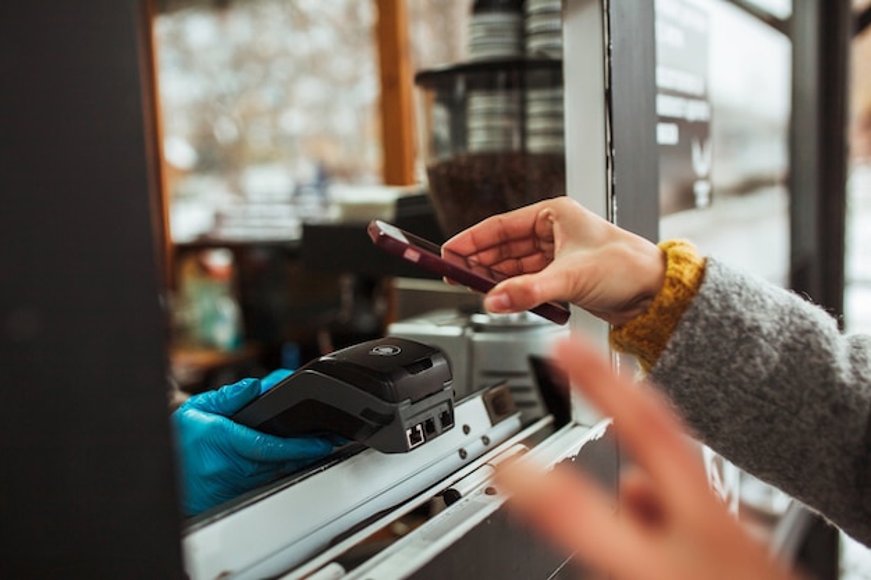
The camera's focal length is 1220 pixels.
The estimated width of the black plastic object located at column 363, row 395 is 2.9 in.
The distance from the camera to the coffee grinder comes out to 49.7 in.
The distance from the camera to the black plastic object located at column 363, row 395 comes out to 33.9 in.
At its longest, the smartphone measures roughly 6.0 in.
